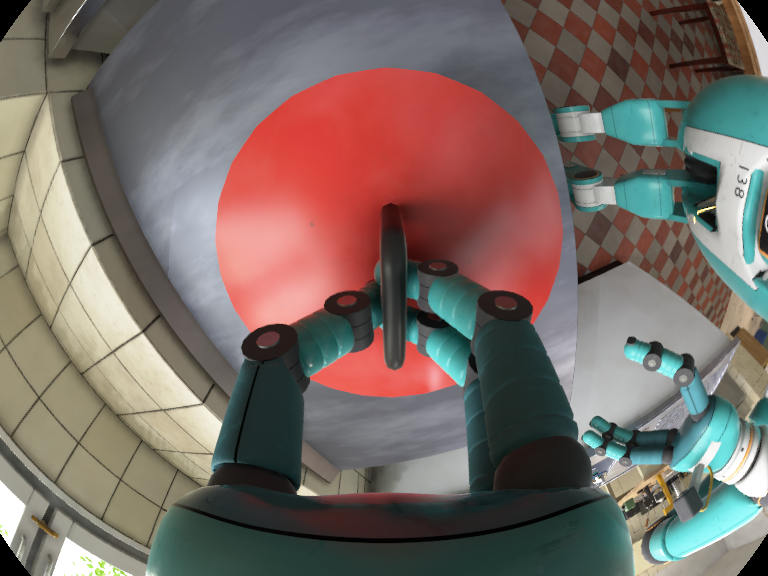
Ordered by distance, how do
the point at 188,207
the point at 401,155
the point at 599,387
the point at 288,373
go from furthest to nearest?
the point at 599,387 > the point at 188,207 > the point at 401,155 > the point at 288,373

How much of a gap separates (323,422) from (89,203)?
563 mm

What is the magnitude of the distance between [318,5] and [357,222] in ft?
0.96

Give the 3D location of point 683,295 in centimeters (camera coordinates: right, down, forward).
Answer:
(237.9, 6.0, 123.9)

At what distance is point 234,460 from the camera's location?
4.4 cm

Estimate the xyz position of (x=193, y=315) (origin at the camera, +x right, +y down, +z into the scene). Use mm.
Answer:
(-308, 44, 369)

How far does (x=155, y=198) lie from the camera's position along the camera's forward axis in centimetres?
28.0

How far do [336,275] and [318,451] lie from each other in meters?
0.56

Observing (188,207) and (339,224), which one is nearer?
(339,224)

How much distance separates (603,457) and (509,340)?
3.121 feet

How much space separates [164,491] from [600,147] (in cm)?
212.1

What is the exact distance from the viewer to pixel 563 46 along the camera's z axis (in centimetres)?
67.6

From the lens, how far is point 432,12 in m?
0.19

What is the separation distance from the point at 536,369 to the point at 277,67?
34.3cm

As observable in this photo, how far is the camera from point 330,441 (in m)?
0.51

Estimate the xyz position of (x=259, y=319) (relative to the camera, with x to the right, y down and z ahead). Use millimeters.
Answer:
(-80, 20, 163)

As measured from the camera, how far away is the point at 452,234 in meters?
0.13

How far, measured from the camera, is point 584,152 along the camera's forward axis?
904 millimetres

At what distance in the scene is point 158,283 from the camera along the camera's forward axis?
1.064 ft

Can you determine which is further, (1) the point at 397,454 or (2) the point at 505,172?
(1) the point at 397,454

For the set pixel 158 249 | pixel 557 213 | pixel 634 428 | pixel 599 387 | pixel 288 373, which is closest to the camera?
pixel 288 373

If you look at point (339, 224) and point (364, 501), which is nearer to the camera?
point (364, 501)

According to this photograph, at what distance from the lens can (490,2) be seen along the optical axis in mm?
172
